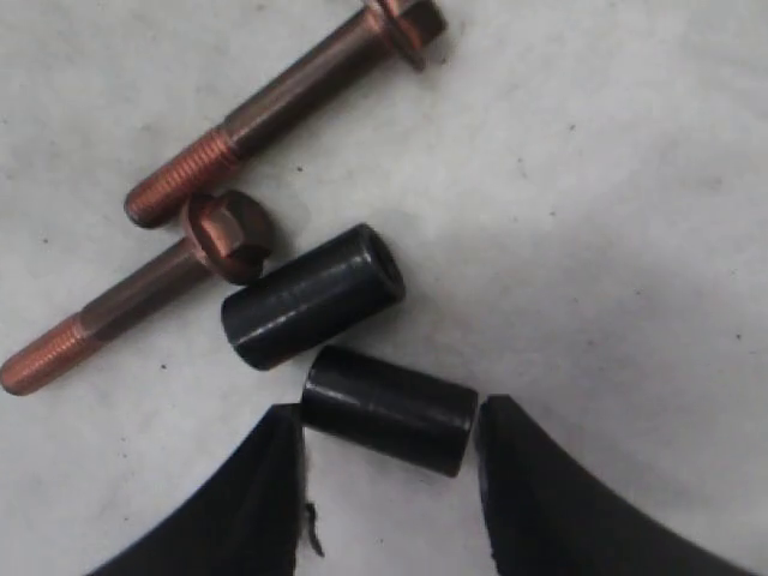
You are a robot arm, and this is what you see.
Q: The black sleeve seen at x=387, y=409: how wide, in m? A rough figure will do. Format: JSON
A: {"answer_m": 0.02}
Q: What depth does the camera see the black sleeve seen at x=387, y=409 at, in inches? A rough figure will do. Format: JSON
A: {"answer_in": 5}
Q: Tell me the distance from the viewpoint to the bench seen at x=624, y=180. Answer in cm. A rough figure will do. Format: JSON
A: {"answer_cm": 12}
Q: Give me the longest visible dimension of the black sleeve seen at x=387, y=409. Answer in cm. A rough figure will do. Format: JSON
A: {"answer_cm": 3}
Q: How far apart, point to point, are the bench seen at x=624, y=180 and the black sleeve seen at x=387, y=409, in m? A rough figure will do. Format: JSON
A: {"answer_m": 0.07}
